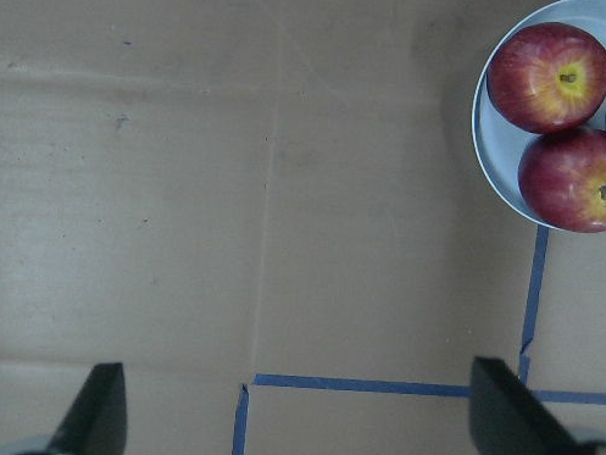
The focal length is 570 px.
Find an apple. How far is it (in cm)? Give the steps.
Position in the image: (549, 75)
Opposite edges: (517, 125), (581, 29)
Apparent size = √((581 - 517)² + (125 - 29)²) = 115 px
Real size ≈ 7.7 cm
Distance from the camera = focal length × real size / apparent size = 570 × 7.7 / 115 = 38.2 cm
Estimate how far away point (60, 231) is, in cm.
45.8
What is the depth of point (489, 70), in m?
0.425
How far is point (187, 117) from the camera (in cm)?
45.2
